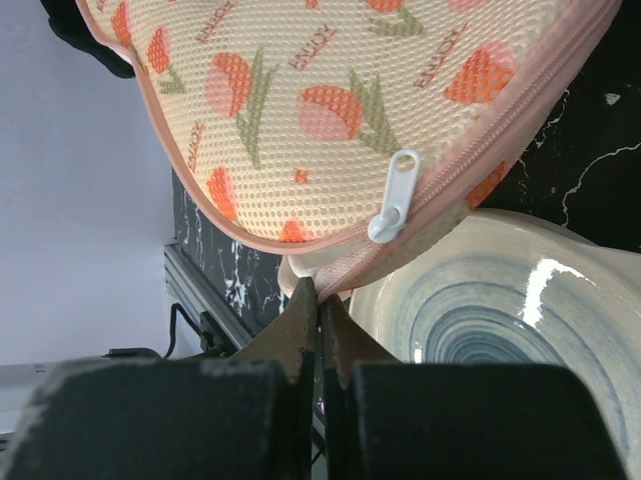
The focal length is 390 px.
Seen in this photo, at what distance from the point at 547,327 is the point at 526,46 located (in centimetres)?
11.7

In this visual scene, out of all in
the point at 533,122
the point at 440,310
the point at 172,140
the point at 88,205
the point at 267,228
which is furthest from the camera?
the point at 88,205

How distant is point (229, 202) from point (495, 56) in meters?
0.11

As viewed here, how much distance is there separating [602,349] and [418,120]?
11.7cm

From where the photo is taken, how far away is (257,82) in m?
0.16

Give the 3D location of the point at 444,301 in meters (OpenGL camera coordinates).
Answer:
(0.065, -0.031, -0.213)

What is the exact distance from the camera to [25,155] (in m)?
0.55

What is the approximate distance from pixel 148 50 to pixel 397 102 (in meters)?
0.13

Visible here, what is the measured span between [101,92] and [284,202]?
566mm

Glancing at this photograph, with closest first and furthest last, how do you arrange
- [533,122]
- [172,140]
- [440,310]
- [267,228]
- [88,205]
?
[533,122] < [267,228] < [172,140] < [440,310] < [88,205]

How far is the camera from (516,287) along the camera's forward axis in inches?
7.01

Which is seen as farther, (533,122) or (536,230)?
(536,230)

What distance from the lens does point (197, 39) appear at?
0.561 feet

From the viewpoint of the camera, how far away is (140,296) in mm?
736

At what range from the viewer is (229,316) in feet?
1.69

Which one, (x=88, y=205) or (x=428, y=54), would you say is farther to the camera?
(x=88, y=205)

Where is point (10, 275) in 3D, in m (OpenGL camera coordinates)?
(-0.484, -0.048, -0.597)

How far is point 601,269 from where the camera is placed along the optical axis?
13.7 centimetres

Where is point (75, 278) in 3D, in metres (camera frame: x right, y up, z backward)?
(-0.420, -0.058, -0.656)

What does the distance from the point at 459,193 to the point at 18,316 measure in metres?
0.76

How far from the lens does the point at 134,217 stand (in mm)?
668

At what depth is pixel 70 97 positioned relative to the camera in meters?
0.55
